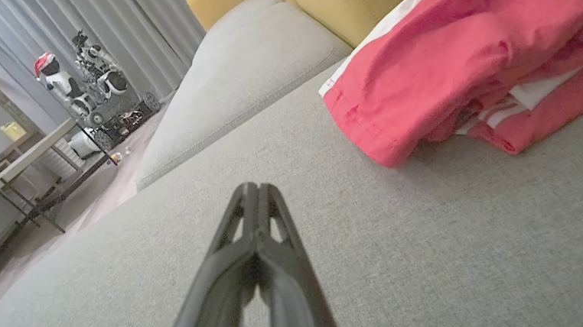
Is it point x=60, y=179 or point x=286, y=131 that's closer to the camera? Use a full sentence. Between point x=286, y=131 and point x=60, y=179, the nearer to the camera turns out to be point x=286, y=131.
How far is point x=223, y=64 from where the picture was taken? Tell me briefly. Point x=223, y=64 appears at a camera distance of 1.07 m.
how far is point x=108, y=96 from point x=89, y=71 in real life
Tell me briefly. The estimated distance from point x=108, y=96 to point x=89, y=71 is 0.29 m.
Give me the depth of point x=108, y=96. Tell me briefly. The camera's distance to point x=108, y=96 comes out to 3.37 m.
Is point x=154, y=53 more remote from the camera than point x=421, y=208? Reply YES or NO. YES.
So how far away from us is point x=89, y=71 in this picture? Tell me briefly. Along the camera's viewing axis, point x=89, y=71 is 3.35 m out.
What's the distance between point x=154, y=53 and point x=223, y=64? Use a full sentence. The real-world distance between point x=154, y=53 and point x=223, y=64 is approximately 3.01 m.
